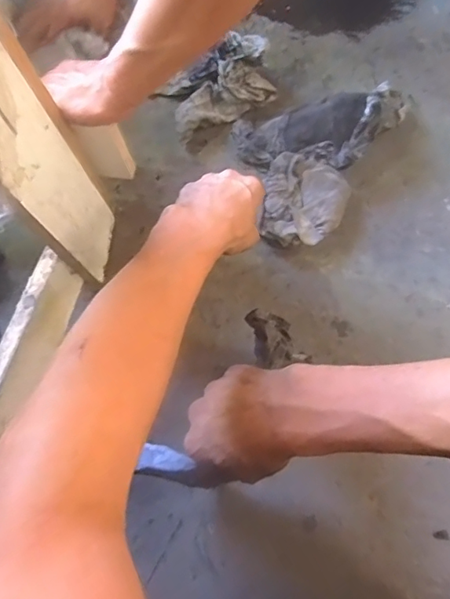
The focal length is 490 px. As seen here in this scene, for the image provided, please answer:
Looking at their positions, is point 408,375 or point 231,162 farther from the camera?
point 231,162

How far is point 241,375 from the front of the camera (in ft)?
1.27

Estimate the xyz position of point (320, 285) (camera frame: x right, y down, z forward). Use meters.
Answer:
(0.123, -0.019, 0.626)

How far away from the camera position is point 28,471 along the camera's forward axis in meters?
0.20

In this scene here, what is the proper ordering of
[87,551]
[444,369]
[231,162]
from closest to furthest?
[87,551]
[444,369]
[231,162]

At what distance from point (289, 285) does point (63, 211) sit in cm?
28.9

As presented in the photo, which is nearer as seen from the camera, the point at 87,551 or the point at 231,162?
the point at 87,551

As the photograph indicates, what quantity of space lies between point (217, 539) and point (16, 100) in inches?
18.93

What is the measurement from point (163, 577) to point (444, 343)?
41.0cm

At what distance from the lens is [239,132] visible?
0.67 metres

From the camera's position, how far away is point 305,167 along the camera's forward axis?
0.61 meters

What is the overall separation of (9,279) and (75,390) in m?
0.46

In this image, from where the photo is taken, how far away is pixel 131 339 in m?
0.27

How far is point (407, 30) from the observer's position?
0.69m

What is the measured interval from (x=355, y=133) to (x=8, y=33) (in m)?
0.41

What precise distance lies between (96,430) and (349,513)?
0.43 meters

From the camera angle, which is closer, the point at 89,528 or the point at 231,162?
the point at 89,528

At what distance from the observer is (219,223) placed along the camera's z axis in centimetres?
39.3

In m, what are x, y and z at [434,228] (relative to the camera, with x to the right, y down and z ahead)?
(0.275, -0.094, 0.627)

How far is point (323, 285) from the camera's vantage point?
625 mm

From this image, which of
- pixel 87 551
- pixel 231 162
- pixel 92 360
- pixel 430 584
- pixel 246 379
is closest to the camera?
pixel 87 551

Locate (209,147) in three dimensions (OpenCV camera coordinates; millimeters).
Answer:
(-22, -216, 679)

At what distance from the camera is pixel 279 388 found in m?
0.34
